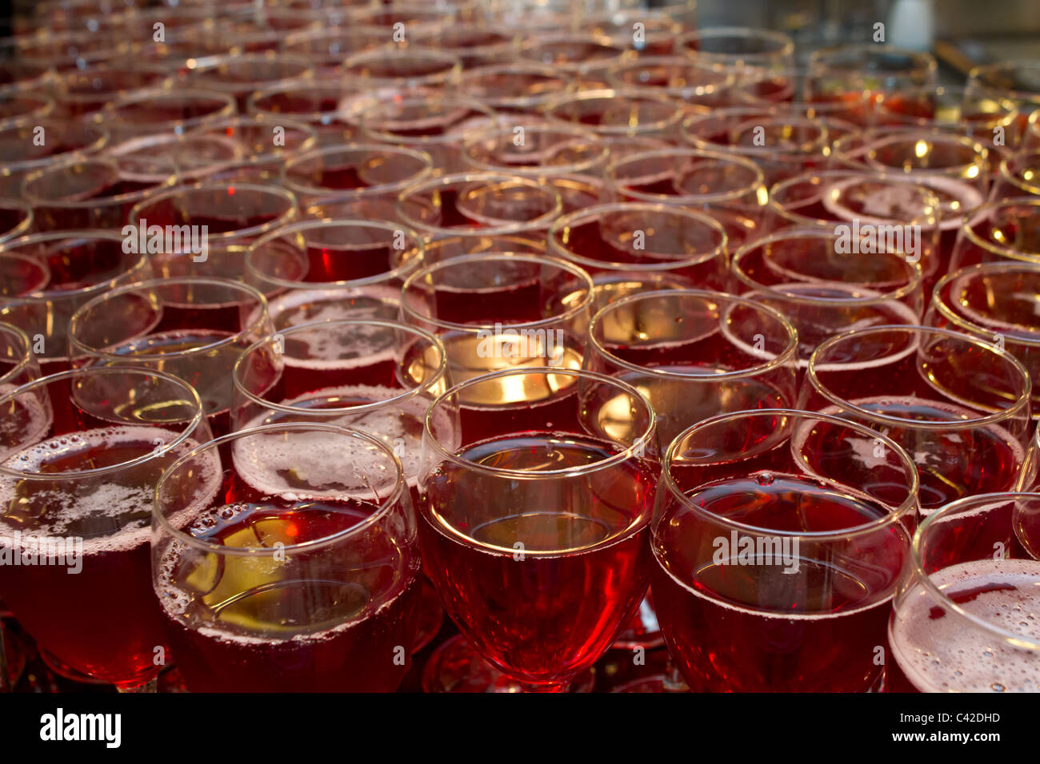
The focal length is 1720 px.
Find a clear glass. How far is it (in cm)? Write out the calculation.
Pixel: (286, 562)
Endpoints: (234, 432), (340, 690)
Apparent span = sqrt((340 - 234)^2 + (690 - 432)^2) = 279 px
Actual span ≈ 7.8 cm
Distance = focal length * actual span / apparent span = 1720 * 7.8 / 279 = 48.1 cm
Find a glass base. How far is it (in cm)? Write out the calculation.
Pixel: (477, 671)
Endpoints: (426, 666), (593, 684)
Apparent span = sqrt((593 - 426)^2 + (684 - 666)^2) = 168 px
Actual span ≈ 5.9 cm
Distance = focal length * actual span / apparent span = 1720 * 5.9 / 168 = 60.4 cm
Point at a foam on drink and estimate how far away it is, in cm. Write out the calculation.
Pixel: (377, 420)
Endpoints: (260, 414), (456, 436)
Apparent span = sqrt((456 - 260)^2 + (436 - 414)^2) = 197 px
Actual span ≈ 6.2 cm
Distance = focal length * actual span / apparent span = 1720 * 6.2 / 197 = 54.1 cm
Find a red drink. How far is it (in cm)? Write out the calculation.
Pixel: (276, 625)
Endpoints: (159, 590), (413, 626)
Apparent span = sqrt((413 - 159)^2 + (626 - 590)^2) = 257 px
Actual span ≈ 7.1 cm
Distance = focal length * actual span / apparent span = 1720 * 7.1 / 257 = 47.5 cm
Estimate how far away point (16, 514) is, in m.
0.507
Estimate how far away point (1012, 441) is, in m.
0.513
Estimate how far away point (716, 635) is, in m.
0.472
